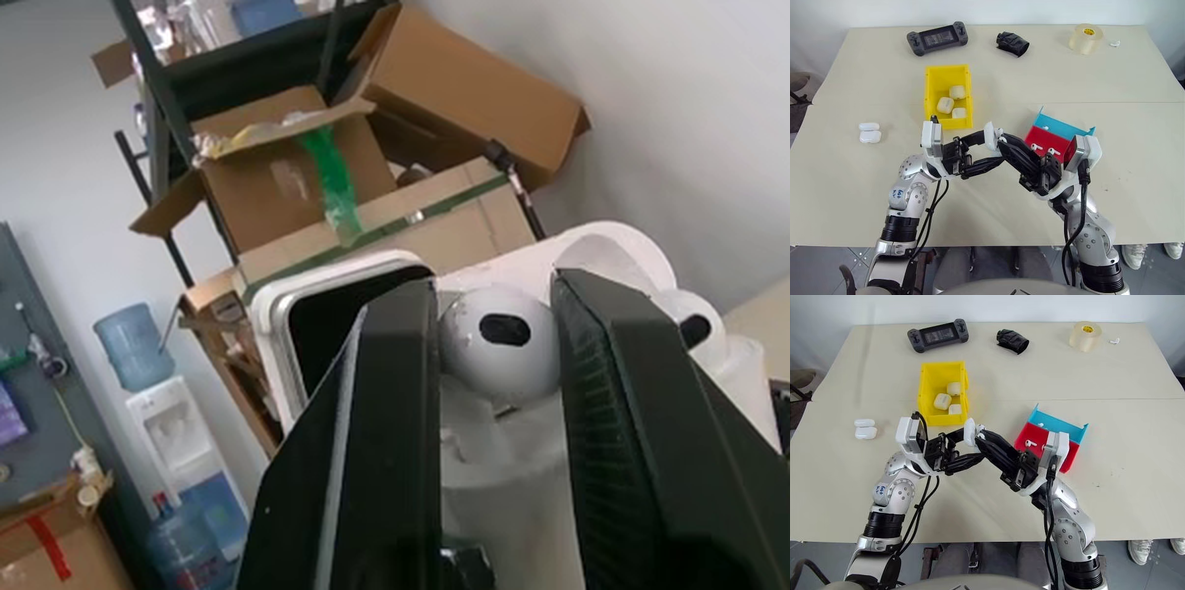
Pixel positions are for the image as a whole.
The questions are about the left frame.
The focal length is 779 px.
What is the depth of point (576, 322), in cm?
8.6
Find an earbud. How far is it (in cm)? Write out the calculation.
Pixel: (494, 328)
Edge pixels: (500, 286), (500, 403)
Size in pixels = 403 − 286 = 117 px
Actual size ≈ 1.4 cm
Distance = focal length × actual size / size in pixels = 779 × 1.4 / 117 = 9.3 cm
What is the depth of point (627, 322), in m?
0.08
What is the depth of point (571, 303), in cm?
9.0
